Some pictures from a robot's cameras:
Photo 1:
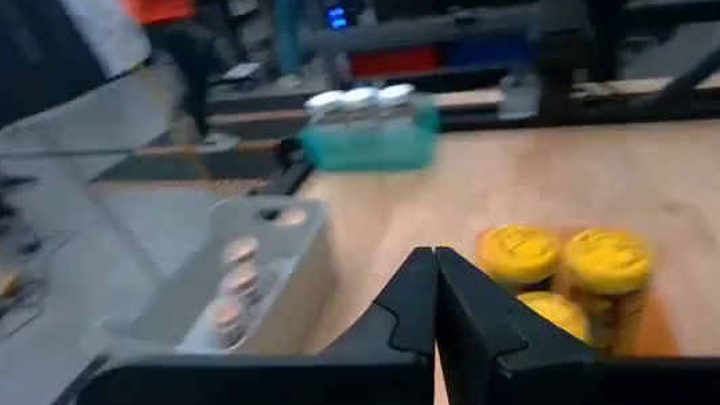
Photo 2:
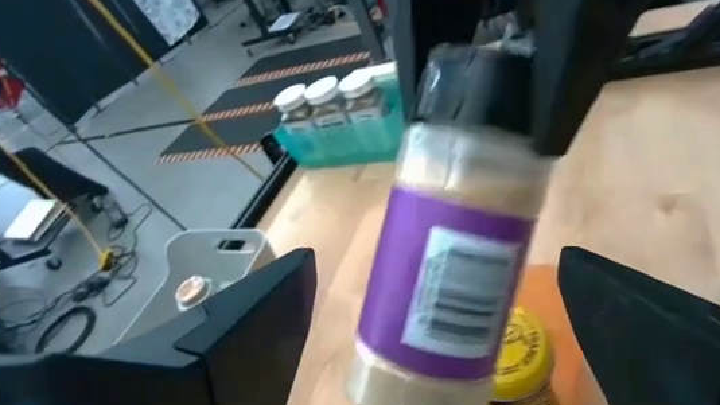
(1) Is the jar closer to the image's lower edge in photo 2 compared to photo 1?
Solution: no
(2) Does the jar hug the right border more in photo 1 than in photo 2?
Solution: yes
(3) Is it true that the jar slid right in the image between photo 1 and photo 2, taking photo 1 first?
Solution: no
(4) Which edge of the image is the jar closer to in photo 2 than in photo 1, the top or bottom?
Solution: top
